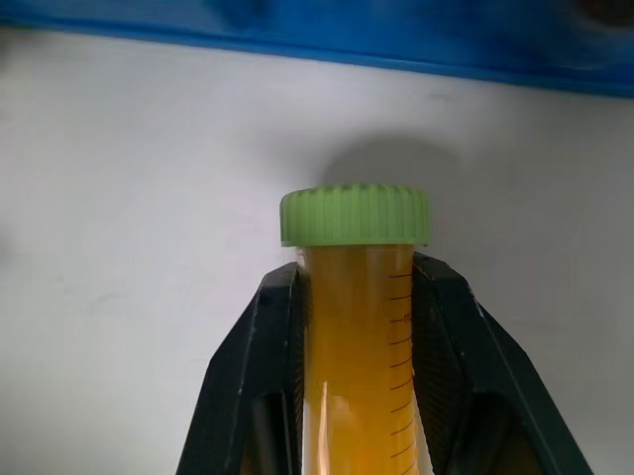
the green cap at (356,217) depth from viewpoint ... 0.08 m
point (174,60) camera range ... 0.12 m
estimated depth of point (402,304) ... 0.08 m
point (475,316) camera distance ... 0.07 m
